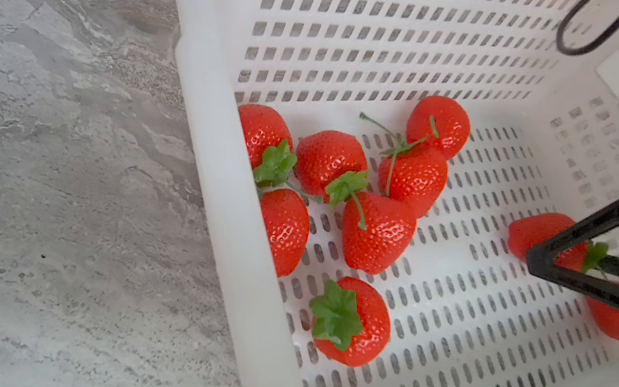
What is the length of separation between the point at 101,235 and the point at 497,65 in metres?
0.27

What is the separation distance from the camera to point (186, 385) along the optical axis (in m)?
0.21

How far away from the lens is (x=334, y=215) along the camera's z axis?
0.27 meters

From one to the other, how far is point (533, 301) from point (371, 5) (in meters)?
0.21

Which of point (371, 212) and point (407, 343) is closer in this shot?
point (371, 212)

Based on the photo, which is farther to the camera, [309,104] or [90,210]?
[309,104]

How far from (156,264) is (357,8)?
15.8cm

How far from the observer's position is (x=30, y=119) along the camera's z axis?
0.22 m

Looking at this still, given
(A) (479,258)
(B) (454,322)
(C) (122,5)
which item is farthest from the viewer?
(A) (479,258)

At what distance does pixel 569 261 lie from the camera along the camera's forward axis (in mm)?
290

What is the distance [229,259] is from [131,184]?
0.12 m

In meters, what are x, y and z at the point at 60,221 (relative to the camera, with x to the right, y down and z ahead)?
(-0.119, 0.012, 0.206)

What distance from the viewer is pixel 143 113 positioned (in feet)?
0.81

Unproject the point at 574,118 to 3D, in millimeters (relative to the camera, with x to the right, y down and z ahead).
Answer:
(190, -51, 362)

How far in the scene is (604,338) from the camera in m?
0.34

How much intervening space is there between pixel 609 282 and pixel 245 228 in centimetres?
21.9

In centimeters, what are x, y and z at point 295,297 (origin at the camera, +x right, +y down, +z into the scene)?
(-0.9, 5.2, 24.6)

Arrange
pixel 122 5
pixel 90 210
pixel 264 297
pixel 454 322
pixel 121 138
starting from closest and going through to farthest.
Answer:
pixel 264 297, pixel 90 210, pixel 121 138, pixel 122 5, pixel 454 322

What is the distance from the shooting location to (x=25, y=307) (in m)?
0.19

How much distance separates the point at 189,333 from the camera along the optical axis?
216 mm

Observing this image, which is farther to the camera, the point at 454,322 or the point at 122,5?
the point at 454,322

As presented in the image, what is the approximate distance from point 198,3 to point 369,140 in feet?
0.56

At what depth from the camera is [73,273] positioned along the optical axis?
0.20 meters
